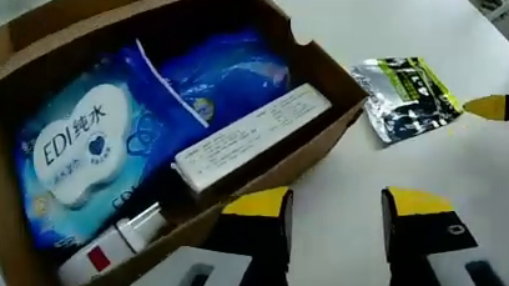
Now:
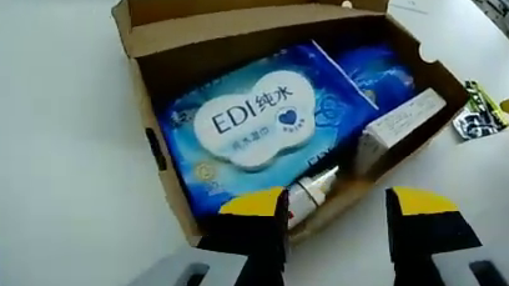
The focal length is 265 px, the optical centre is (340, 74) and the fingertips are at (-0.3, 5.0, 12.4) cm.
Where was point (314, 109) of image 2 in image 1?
[127, 132]
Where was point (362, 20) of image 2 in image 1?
out of view
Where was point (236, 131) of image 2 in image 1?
[57, 163]
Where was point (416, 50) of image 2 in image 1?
[288, 30]
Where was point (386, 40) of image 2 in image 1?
[254, 20]
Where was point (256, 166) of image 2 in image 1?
[74, 203]
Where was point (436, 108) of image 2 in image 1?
[309, 114]
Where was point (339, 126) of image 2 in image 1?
[150, 155]
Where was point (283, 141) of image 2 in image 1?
[91, 176]
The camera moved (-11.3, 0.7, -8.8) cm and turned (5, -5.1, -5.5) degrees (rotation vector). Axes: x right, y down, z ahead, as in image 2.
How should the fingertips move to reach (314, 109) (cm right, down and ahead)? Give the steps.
Match in image 1: (127, 132)
Lens distortion: too large to triangulate
Depth ≈ 22.6 cm
Right of the camera = (x − centre x) × depth ÷ focal length = (314 − 340) × 22.6 ÷ 265 = -2.2 cm
Down from the camera = (y − centre y) × depth ÷ focal length = (109 − 74) × 22.6 ÷ 265 = 3.0 cm
Offset = (right, down, depth) − fingertips = (-2.2, 3.0, 22.6) − (-0.3, 5.0, 12.4) = (-1.9, -2.0, 10.2) cm
Would closing now pinch that exact spot? no
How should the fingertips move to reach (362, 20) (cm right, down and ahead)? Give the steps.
Match in image 1: out of view, so can't triangulate
Depth ≈ 30.6 cm
Right of the camera ≈ 2.6 cm
Down from the camera ≈ -6.4 cm
Offset = (right, down, depth) − fingertips = (2.6, -6.4, 30.6) − (-0.3, 5.0, 12.4) = (2.9, -11.4, 18.2) cm
Would closing now pinch that exact spot? no
